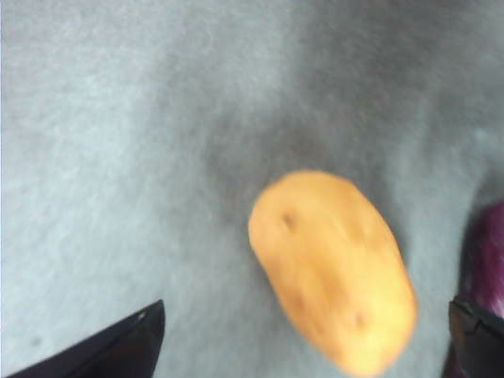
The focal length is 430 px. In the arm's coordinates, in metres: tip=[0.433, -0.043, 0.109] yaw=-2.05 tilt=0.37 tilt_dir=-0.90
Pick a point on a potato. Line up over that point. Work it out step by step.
Potato: at (331, 270)
Where the gripper would land: (290, 288)
Gap right in the picture ≈ 0.016 m
Gap up in the picture ≈ 0.008 m
Picture right, in the arm's axes = (cos(yaw), sin(yaw)) = (cos(-2.05), sin(-2.05)) = (-0.461, -0.887)
Picture up, in the arm's axes = (-sin(yaw), cos(yaw)) = (0.887, -0.461)
Move = gap right × picture right + gap up × picture up = 0.016 × (-0.461, -0.887) + 0.008 × (0.887, -0.461) = (0.000, -0.018) m
Target = tip + move = (0.433, -0.043) + (0.000, -0.018) = (0.433, -0.061) m
Length of the move = √(0.000² + (-0.018)²) = 0.018 m
Lined up already (within 0.02 m)? 0.018 < 0.02, so yes
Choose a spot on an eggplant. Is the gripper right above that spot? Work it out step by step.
Eggplant: at (503, 277)
Where the gripper would land: (290, 288)
Gap right in the picture ≈ 0.105 m
Gap up in the picture ≈ 0.000 m
Picture right, in the arm's axes = (cos(yaw), sin(yaw)) = (cos(-2.05), sin(-2.05)) = (-0.461, -0.887)
Picture up, in the arm's axes = (-sin(yaw), cos(yaw)) = (0.887, -0.461)
Move = gap right × picture right + gap up × picture up = 0.105 × (-0.461, -0.887) + 0.000 × (0.887, -0.461) = (-0.048, -0.093) m
Target = tip + move = (0.433, -0.043) + (-0.048, -0.093) = (0.385, -0.136) m
Length of the move = √((-0.048)² + (-0.093)²) = 0.105 m
Lined up (within 0.02 m)? 0.105 ≥ 0.02, so no
